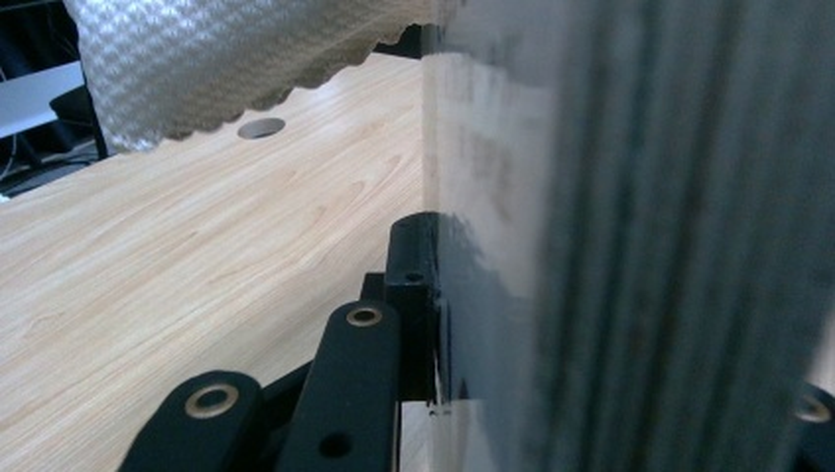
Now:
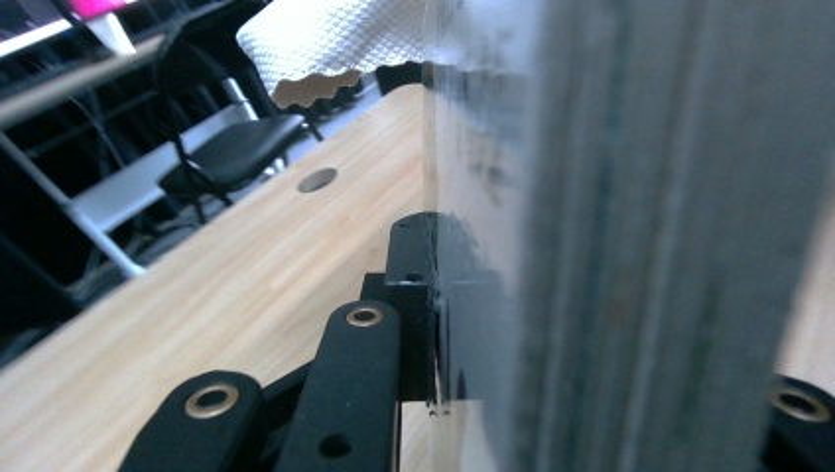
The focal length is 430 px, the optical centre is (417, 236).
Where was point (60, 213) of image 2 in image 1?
out of view
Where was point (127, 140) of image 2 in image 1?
[13, 48]
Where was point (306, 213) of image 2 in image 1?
[246, 159]
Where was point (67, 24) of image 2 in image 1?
out of view
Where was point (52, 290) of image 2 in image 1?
out of view
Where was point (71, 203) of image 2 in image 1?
out of view
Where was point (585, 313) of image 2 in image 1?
moved
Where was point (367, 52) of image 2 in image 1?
out of view
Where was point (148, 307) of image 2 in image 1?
[30, 234]
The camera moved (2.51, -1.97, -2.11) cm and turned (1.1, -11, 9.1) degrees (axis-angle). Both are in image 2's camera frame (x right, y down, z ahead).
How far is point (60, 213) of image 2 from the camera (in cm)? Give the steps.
Match in image 1: out of view, so can't triangulate
Estimated depth ≈ 150.3 cm
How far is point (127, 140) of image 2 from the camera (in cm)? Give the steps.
Match in image 1: (13, 48)
Lens distortion: small
Without the rotation = (13, 48) rotated by (-1.1, 11, -9.1) degrees = (129, 134)
Disparity in y = 134 - 140 = -6 px, too small to triangulate
Estimated depth ≈ 175.7 cm
